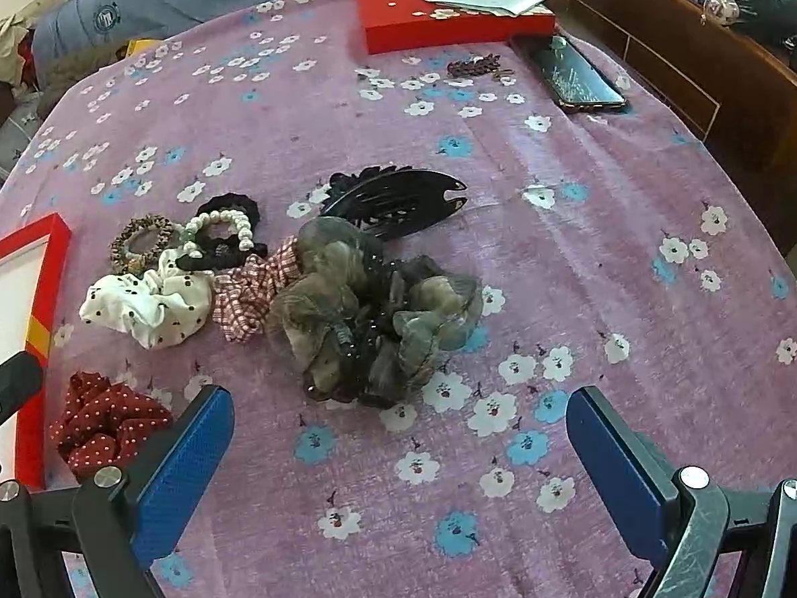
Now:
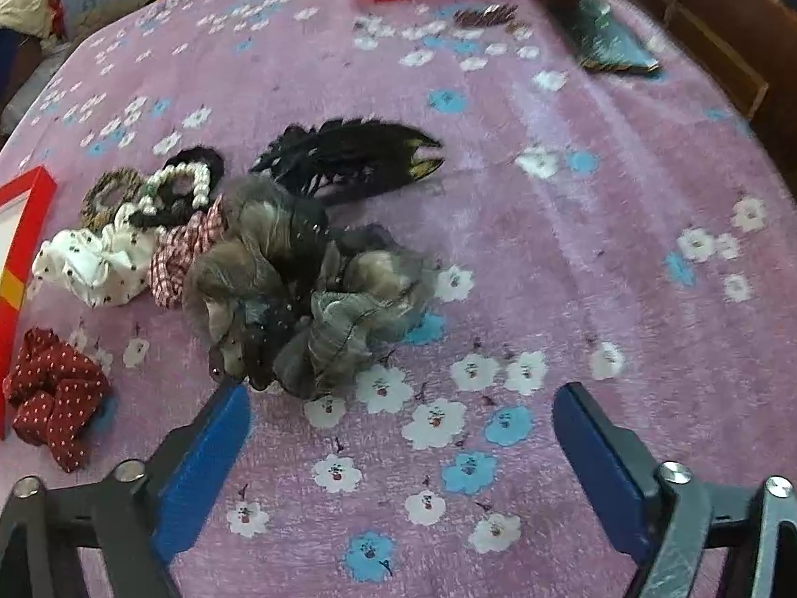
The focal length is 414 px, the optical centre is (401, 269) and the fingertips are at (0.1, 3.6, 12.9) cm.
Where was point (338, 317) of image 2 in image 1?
[420, 329]
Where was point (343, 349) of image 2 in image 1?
[429, 354]
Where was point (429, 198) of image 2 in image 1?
[456, 232]
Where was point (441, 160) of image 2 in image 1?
[465, 199]
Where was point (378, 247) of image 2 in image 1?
[431, 274]
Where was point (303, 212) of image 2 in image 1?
[371, 248]
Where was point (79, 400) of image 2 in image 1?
[145, 438]
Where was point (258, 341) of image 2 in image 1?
[352, 358]
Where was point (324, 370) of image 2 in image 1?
[415, 374]
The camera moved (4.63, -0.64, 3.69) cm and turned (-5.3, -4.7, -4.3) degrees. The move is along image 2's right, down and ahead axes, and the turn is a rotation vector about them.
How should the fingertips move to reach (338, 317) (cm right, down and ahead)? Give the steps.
In image 1: (420, 329)
Lens distortion: small
Without the rotation = (420, 329) rotated by (5.3, 4.7, 4.3) degrees = (451, 293)
Shift in x = 451 - 338 = 113 px
Pixels from centre = 451 - 401 = 50 px
Depth = (focal length * move right - pixels from centre * move ahead) / shift = (414 * 4.63 - 50 * 3.69) / 113 = (1916.82 - 184.5) / 113 = 1732.32 / 113 = 15.3 cm
Right of the camera = (x - centre x) * depth / focal length = (338 - 401) * 15.3 / 414 = -2.3 cm
Down from the camera = (y - centre y) * depth / focal length = (317 - 269) * 15.3 / 414 = 1.8 cm
Offset = (right, down, depth) - fingertips = (-2.3, 1.8, 15.3) - (0.1, 3.6, 12.9) = (-2.4, -1.8, 2.4) cm
Between the fingers? no
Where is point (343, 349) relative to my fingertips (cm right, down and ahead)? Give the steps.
In image 1: (429, 354)
Lens distortion: small
Without the rotation = (429, 354) rotated by (5.3, 4.7, 4.3) degrees = (458, 318)
Shift in x = 458 - 343 = 115 px
Pixels from centre = 458 - 401 = 57 px
Depth = (focal length * move right - pixels from centre * move ahead) / shift = (414 * 4.63 - 57 * 3.69) / 115 = (1916.82 - 210.33) / 115 = 1706.49 / 115 = 14.8 cm
Right of the camera = (x - centre x) * depth / focal length = (343 - 401) * 14.8 / 414 = -2.1 cm
Down from the camera = (y - centre y) * depth / focal length = (349 - 269) * 14.8 / 414 = 2.9 cm
Offset = (right, down, depth) - fingertips = (-2.1, 2.9, 14.8) - (0.1, 3.6, 12.9) = (-2.2, -0.7, 1.9) cm
Between the fingers? no
